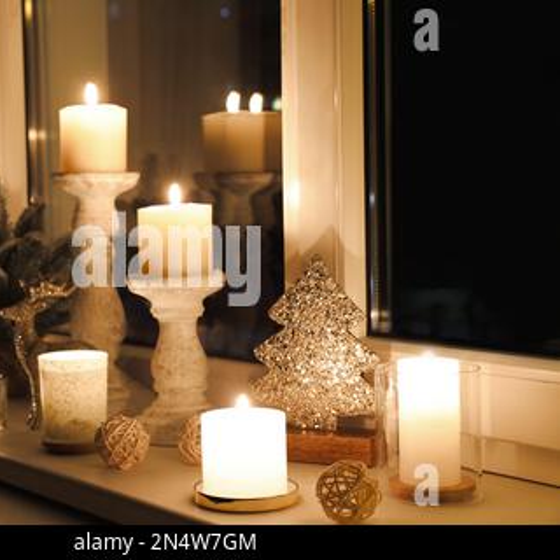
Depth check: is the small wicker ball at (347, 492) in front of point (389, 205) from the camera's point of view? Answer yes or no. yes
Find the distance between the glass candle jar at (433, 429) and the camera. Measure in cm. 151.1 centimeters or so.
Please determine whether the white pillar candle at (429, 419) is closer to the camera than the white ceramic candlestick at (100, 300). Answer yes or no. yes
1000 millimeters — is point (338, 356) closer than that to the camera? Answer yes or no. no
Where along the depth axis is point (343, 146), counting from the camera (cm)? Depth: 172.5 centimeters.
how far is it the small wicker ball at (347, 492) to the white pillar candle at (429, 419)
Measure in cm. 12.3 centimeters
